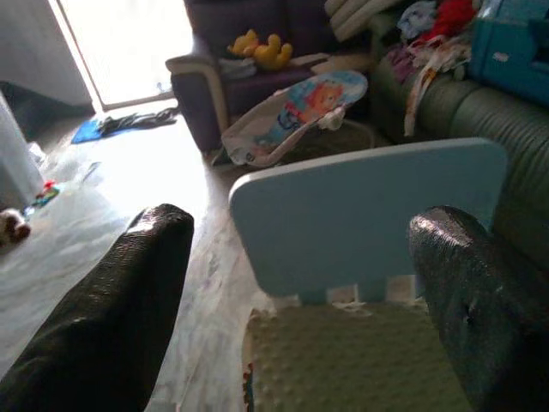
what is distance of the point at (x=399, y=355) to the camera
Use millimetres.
437 millimetres

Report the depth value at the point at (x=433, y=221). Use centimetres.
9.4 centimetres

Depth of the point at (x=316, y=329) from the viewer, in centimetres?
46.7 centimetres

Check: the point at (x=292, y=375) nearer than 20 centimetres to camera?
no

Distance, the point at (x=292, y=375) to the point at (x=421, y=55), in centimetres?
123.9 centimetres

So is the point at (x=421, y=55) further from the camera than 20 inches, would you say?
yes

